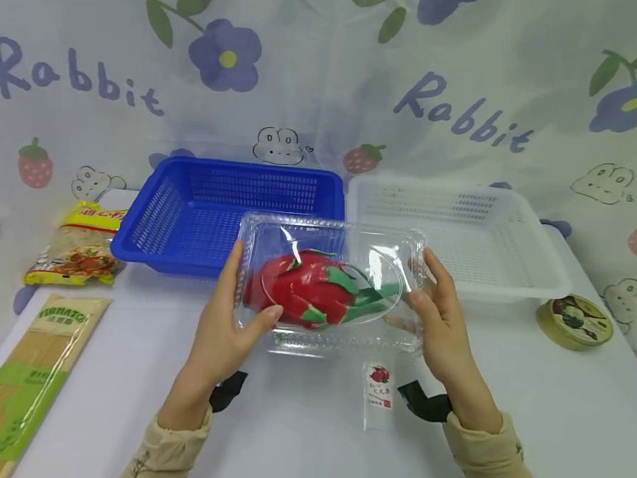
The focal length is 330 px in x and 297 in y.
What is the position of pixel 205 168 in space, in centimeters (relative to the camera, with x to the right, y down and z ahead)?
(-22.1, -15.3, 64.7)

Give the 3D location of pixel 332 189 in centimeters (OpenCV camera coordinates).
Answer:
(2.7, -10.4, 62.4)

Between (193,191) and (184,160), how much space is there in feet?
0.238

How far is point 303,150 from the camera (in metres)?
0.613

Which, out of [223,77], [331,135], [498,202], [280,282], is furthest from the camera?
[498,202]

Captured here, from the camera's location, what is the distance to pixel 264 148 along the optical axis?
61.4cm

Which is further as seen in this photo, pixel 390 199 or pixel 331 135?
pixel 390 199

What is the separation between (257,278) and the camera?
0.355m

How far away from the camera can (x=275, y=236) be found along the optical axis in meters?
0.381

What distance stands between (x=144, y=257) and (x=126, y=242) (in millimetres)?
49

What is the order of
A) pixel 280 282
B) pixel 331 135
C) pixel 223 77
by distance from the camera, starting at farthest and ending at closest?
pixel 331 135 > pixel 223 77 > pixel 280 282

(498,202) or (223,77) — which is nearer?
(223,77)

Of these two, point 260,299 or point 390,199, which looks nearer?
point 260,299

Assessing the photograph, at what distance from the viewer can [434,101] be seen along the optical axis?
0.526 metres

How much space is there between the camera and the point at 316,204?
0.686 meters

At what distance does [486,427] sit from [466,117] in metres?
0.484

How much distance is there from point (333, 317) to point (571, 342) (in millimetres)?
454

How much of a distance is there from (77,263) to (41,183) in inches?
6.10

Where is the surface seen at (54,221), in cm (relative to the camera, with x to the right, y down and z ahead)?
(-46.8, -3.5, 57.9)

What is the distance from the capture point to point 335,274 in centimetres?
35.2

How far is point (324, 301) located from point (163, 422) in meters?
0.192

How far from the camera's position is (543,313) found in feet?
1.895

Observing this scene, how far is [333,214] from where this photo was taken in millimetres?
579
